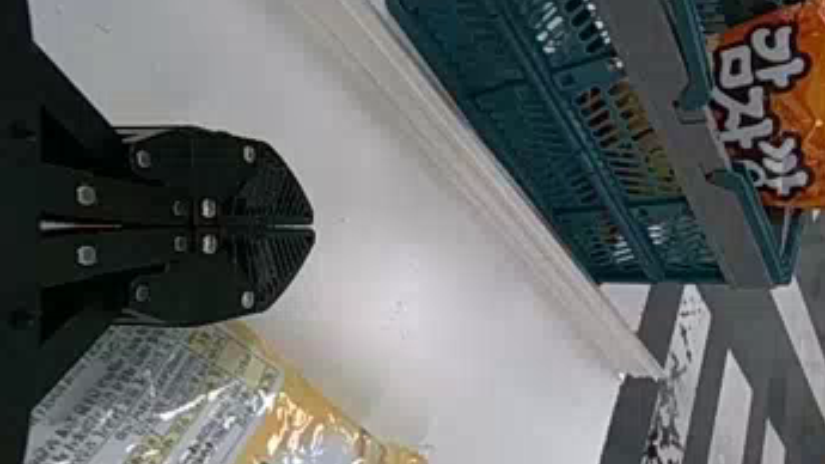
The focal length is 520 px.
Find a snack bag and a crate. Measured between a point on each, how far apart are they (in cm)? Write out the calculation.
Snack bag: at (809, 94), depth ≈ 36.2 cm
Crate: at (493, 5), depth ≈ 28.1 cm
Difference in the image plane ≈ 22.7 cm
Depth difference = 36.2 - 28.1 = 8.1 cm
Total distance = √(difference in the image plane² + depth difference²) = √(22.7² + 8.1²) = 24.1 cm
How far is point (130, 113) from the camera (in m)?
0.212
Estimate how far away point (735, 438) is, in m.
2.987
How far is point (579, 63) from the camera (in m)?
0.295
